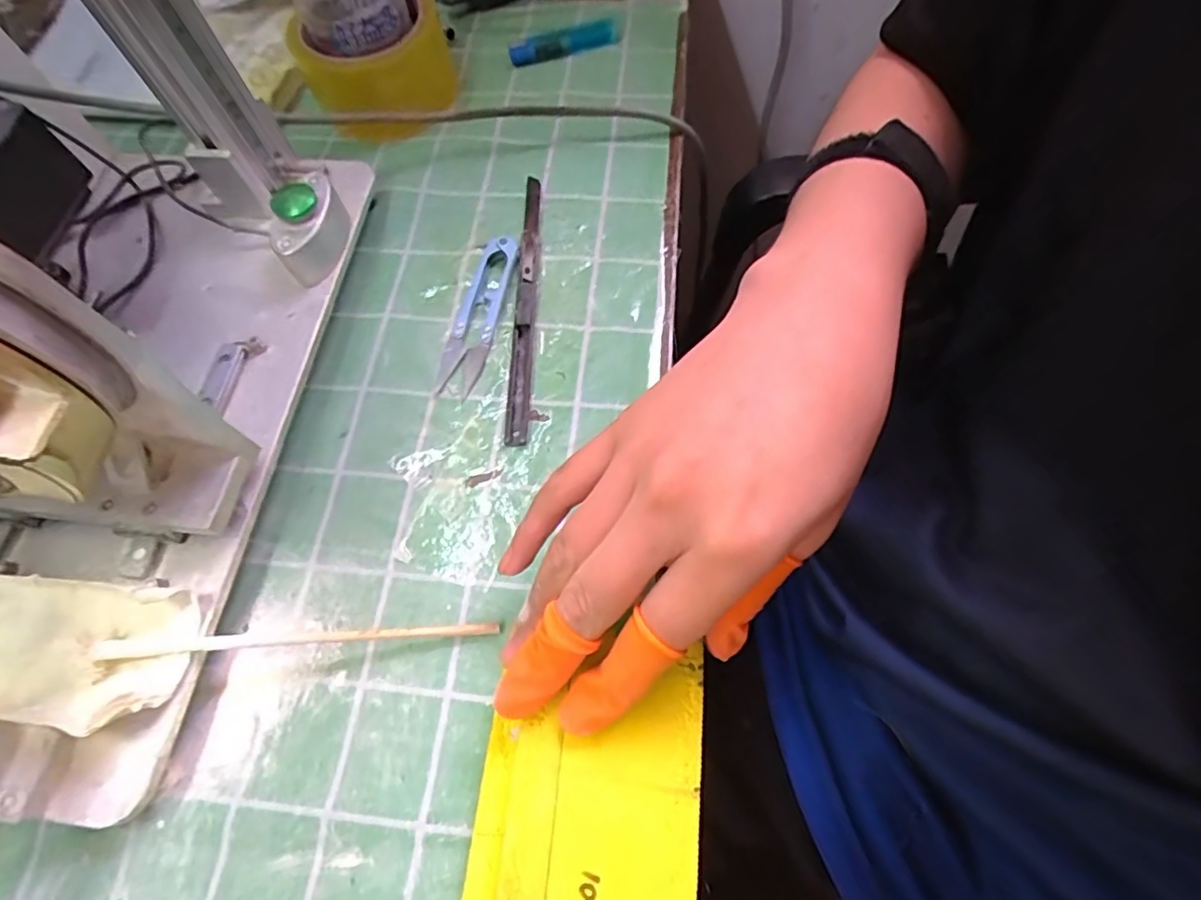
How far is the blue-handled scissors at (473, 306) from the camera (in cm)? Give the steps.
Edge pixels: (514, 238), (461, 400)
Actual size parallel to the image plane ≈ 9.4 cm
Size in the image = √((514 - 461)² + (400 - 238)²) = 170 px
Focal length ≈ 590 px
Distance from the camera = focal length · actual size / size in the image = 590 · 9.4 / 170 = 32.6 cm
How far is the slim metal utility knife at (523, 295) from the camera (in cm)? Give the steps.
Edge pixels: (539, 181), (517, 446)
Actual size parallel to the image plane ≈ 14.9 cm
Size in the image = √((539 - 517)² + (446 - 181)²) = 266 px
Distance from the camera = focal length · actual size / size in the image = 590 · 14.9 / 266 = 33.0 cm
